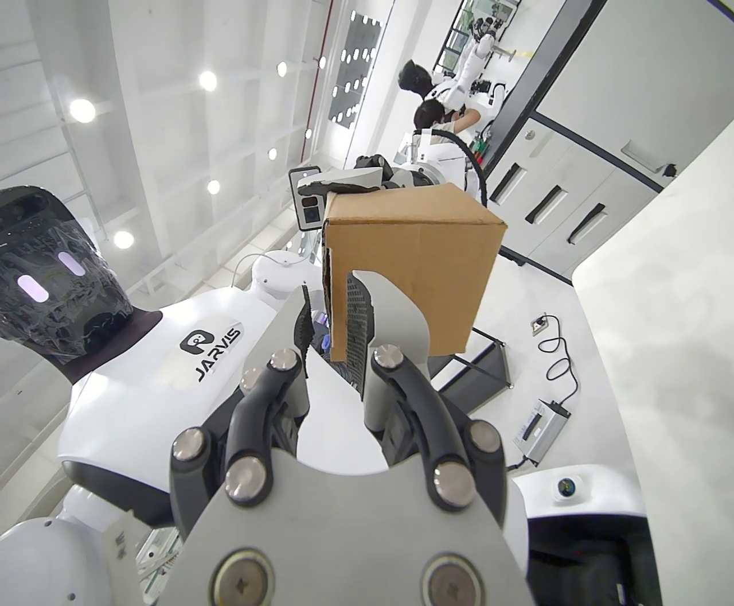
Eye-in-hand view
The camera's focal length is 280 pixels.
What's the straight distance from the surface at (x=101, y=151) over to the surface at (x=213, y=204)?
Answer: 1756 millimetres
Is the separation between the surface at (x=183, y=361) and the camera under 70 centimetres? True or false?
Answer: True
